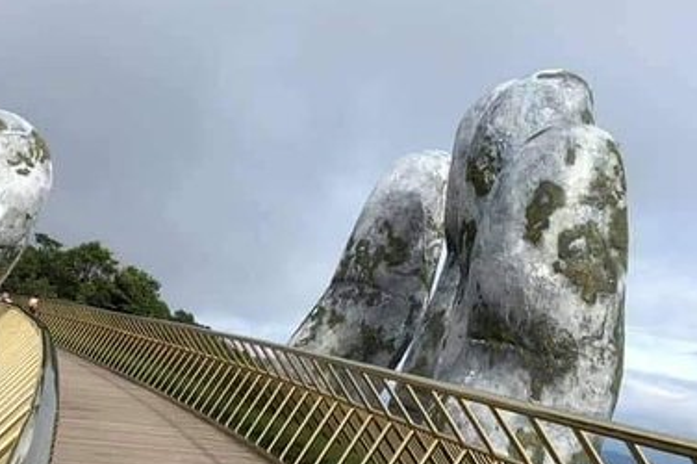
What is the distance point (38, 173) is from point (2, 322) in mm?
5563

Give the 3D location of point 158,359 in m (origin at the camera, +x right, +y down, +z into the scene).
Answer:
(-3.34, 2.23, 19.58)

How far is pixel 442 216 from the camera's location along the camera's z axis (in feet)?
73.8

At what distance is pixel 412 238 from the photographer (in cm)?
2201

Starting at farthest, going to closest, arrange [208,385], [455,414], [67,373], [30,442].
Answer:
[67,373] > [208,385] > [455,414] > [30,442]

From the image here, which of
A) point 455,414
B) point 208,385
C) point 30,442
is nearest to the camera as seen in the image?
point 30,442

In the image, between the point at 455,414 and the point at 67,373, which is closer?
the point at 455,414

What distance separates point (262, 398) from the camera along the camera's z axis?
14181 millimetres

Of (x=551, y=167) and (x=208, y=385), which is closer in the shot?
(x=551, y=167)

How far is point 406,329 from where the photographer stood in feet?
71.4

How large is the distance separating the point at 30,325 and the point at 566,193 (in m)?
6.37

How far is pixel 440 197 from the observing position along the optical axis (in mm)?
22327

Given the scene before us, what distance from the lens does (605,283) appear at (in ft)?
42.9

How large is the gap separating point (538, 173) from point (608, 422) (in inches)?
325

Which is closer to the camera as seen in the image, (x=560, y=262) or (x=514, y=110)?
(x=560, y=262)

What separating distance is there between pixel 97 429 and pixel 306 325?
10520 millimetres

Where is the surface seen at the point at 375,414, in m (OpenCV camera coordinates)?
(0.23, 1.56, 9.62)

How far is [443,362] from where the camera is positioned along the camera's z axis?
13.8 metres

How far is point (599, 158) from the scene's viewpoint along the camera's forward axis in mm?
13646

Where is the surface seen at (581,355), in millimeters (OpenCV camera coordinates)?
(2581, 1378, 12750)

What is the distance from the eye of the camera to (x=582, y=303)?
1284cm

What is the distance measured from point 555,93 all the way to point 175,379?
737cm

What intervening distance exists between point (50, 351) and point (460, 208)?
471 inches
